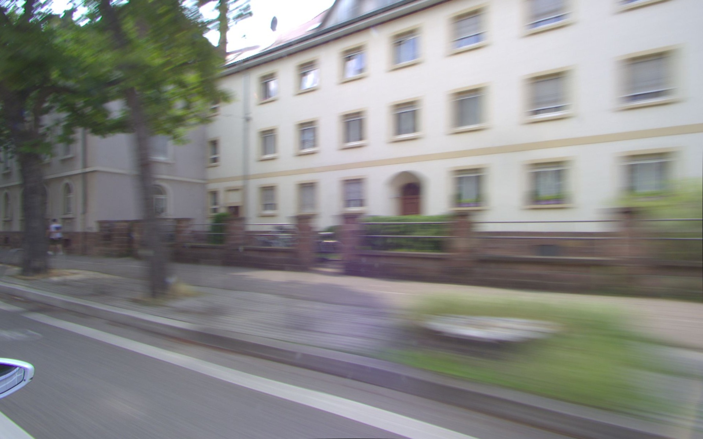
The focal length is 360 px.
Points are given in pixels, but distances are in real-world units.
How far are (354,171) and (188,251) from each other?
7.80 meters

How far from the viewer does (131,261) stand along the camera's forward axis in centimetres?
1448

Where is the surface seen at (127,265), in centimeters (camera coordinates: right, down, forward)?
(-776, 132, 1245)

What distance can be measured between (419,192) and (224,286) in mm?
12378

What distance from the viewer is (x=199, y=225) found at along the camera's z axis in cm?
2198

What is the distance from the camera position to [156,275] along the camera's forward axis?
7.04m

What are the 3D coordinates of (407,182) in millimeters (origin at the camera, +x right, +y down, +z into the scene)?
(2470, -1876, 15920)

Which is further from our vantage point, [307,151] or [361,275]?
[307,151]

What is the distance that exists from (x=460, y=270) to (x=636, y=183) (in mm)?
7971

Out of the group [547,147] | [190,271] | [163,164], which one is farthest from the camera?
[163,164]

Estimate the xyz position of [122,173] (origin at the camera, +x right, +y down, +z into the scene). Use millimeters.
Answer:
(-11612, -2578, 18180)

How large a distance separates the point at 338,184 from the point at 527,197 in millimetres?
8225

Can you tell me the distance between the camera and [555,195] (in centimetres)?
1271

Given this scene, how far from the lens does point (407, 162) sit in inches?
603

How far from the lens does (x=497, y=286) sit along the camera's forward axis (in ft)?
25.4

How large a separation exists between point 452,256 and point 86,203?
60.3 ft

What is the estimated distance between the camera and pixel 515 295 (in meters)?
6.94

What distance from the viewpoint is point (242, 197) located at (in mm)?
20579

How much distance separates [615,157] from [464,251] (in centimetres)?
732

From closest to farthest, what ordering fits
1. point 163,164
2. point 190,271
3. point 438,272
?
point 438,272 < point 190,271 < point 163,164

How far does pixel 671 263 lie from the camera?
623 cm

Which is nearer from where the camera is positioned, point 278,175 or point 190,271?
point 190,271
